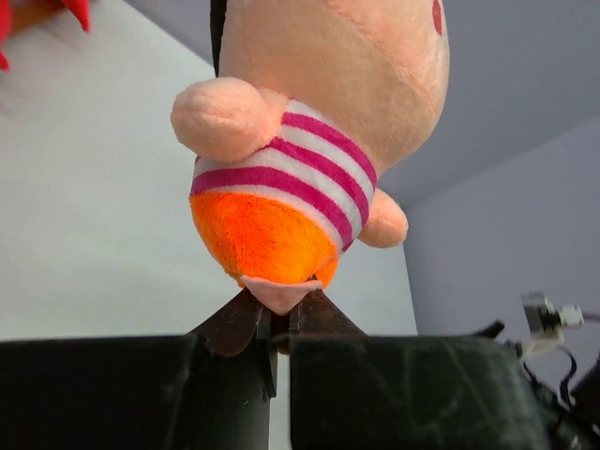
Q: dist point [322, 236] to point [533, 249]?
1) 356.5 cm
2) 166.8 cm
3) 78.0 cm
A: 3)
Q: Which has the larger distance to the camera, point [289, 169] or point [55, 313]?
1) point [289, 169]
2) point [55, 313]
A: 2)
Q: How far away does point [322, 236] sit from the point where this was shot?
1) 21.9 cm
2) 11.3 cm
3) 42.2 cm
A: 2)
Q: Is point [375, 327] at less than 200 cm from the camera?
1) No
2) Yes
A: 2)
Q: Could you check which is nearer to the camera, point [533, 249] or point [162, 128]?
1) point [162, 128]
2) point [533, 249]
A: 1)
